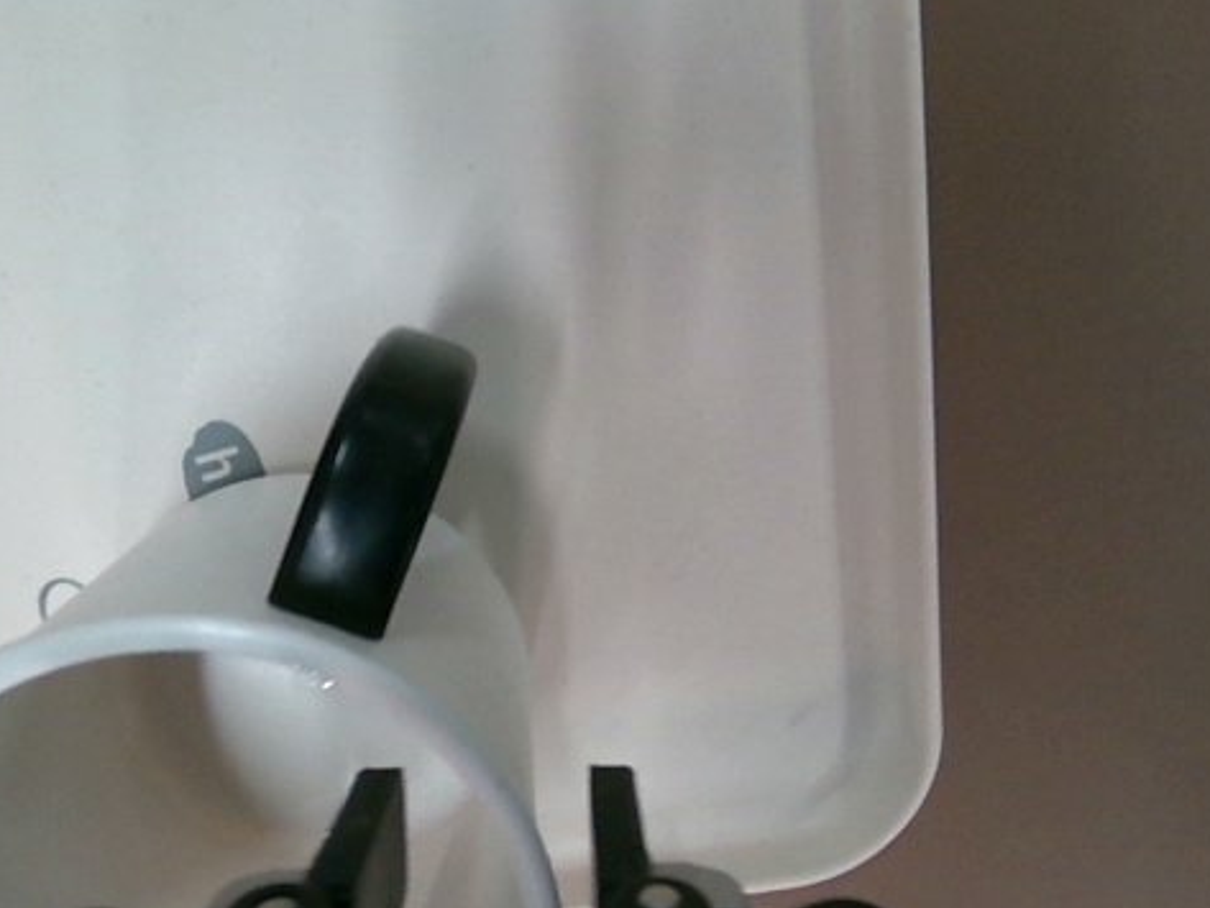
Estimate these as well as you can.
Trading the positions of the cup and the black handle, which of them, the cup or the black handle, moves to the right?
the cup

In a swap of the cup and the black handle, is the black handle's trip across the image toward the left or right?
left

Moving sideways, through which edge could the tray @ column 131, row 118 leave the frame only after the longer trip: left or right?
right

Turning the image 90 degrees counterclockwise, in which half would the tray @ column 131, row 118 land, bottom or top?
bottom

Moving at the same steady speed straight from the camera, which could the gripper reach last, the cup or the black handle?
the cup

